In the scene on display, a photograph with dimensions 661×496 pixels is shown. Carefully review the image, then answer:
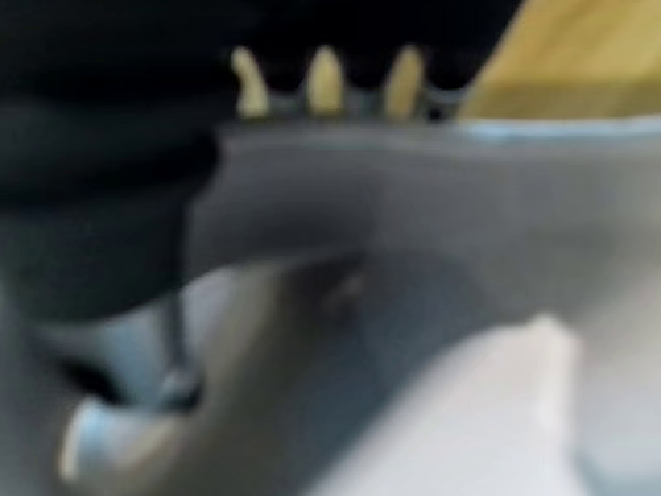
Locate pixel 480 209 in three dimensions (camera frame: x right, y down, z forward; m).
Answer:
(0.046, -0.012, 0.126)

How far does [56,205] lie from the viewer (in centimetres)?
5.5

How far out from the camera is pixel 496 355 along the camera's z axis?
5.34 inches

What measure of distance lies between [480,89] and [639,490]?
13.8 centimetres

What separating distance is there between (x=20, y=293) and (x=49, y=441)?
0.048 metres

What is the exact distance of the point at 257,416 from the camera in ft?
0.437

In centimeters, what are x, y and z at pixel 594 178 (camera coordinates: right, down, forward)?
(7.9, -2.1, 12.4)

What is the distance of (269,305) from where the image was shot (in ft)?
0.440

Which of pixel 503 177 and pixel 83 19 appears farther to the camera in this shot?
pixel 503 177

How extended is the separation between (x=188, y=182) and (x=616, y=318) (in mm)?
134

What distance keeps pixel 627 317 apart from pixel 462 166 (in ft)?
0.240

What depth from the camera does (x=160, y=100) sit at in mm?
55

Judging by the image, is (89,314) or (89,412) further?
(89,412)

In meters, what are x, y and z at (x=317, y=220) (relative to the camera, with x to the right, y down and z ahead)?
(-0.004, -0.008, 0.120)

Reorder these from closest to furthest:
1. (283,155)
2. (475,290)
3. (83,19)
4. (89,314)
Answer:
(83,19) → (89,314) → (283,155) → (475,290)

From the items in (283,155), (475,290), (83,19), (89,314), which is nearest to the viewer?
(83,19)

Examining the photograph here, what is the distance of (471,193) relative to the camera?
0.122m

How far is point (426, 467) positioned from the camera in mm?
125

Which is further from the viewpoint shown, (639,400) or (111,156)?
(639,400)

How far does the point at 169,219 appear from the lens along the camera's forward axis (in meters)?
0.066

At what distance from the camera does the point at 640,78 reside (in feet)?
0.450

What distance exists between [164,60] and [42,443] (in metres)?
0.087

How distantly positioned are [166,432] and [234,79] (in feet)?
0.379
